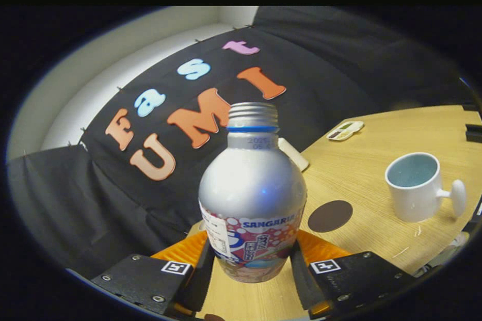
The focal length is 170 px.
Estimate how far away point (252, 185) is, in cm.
7.5
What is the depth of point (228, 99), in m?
0.731
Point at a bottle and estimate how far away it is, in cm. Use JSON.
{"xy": [252, 188], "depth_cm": 7.5}
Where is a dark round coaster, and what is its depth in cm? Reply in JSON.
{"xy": [332, 213], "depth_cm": 24.6}
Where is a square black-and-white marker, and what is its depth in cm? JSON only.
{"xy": [323, 266], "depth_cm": 6.7}
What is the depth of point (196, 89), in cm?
71.6
